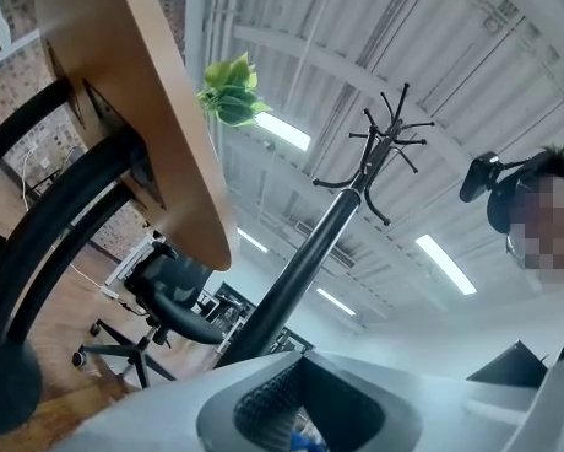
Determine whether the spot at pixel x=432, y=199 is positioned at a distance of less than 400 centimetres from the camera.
Yes.
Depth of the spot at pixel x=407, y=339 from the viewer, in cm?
294.9 centimetres.
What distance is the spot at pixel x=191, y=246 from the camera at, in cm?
52.2 centimetres.
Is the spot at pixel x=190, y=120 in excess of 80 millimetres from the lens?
Yes.
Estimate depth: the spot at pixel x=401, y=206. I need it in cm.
239.6 centimetres.
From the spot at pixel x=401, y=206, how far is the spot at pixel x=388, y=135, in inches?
88.4 inches.
